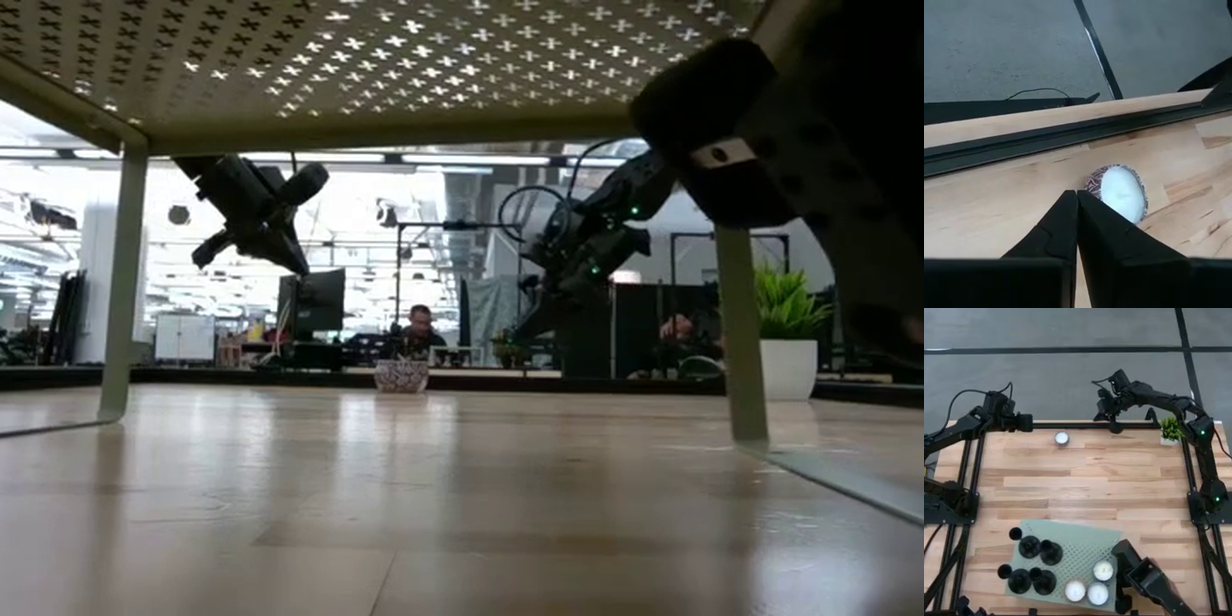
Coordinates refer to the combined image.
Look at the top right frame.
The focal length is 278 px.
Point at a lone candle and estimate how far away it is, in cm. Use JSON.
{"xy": [1120, 190], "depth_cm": 26.2}
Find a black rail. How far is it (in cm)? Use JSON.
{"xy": [991, 146], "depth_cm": 24.1}
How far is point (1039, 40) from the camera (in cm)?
151.7
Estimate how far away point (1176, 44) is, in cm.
212.7
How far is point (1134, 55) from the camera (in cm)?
184.1
